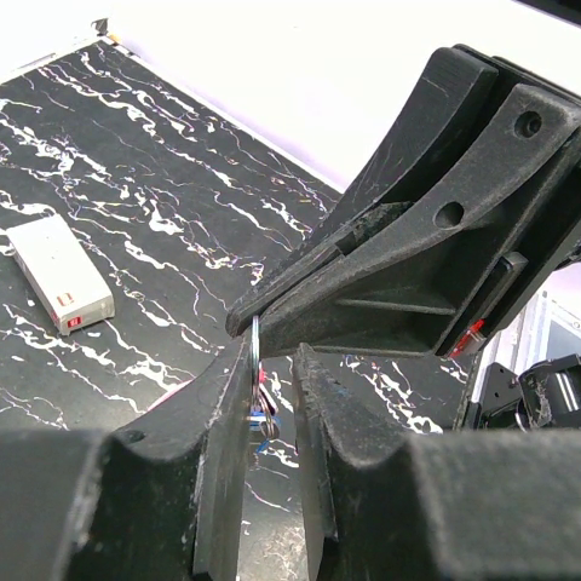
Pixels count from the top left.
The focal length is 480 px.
Question: Current distance from fingertips to the white box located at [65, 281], in metres? Return JSON.
Answer: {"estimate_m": 0.35}

